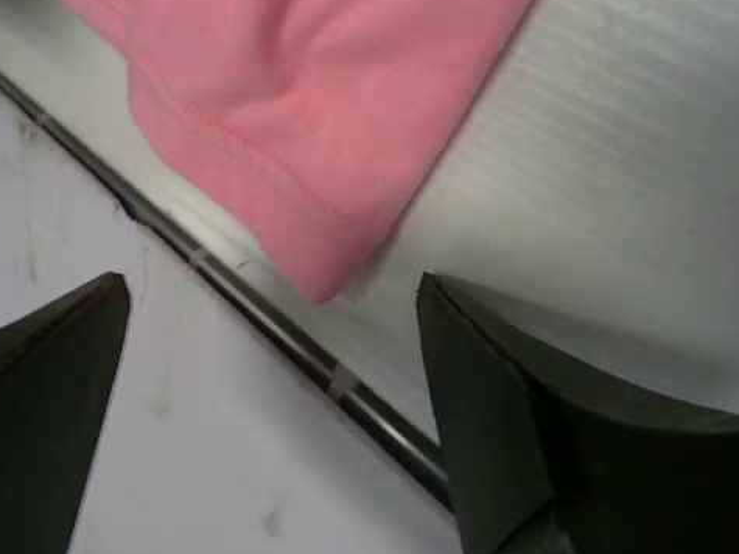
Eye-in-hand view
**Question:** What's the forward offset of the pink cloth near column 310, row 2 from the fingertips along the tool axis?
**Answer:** 3.9 centimetres

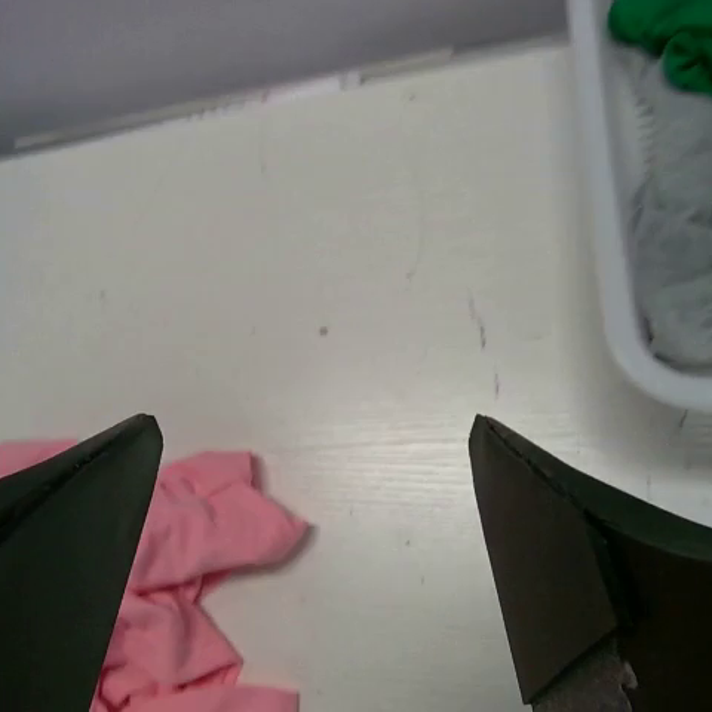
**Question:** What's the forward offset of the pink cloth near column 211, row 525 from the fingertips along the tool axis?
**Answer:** 6.9 centimetres

